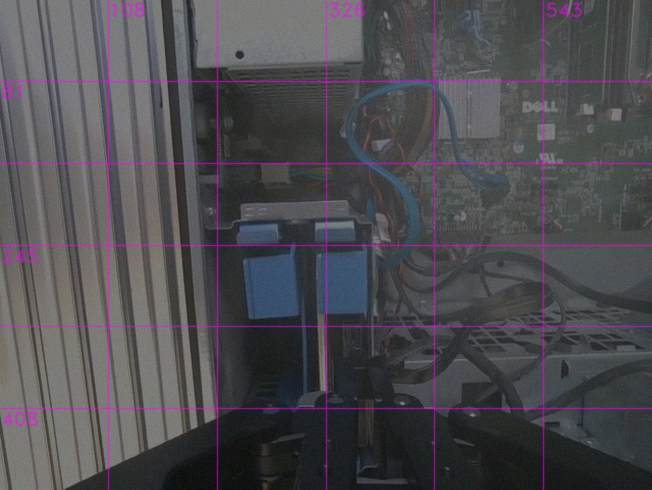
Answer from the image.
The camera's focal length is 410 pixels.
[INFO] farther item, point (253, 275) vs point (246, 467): Point (253, 275).
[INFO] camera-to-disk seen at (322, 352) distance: 178 mm.
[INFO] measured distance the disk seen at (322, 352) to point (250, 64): 120 mm.
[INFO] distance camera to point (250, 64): 147 mm.
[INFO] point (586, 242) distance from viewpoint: 319 mm.
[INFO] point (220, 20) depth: 145 mm.
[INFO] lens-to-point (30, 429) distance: 332 mm.
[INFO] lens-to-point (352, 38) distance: 147 mm.
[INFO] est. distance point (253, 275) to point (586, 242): 282 mm.
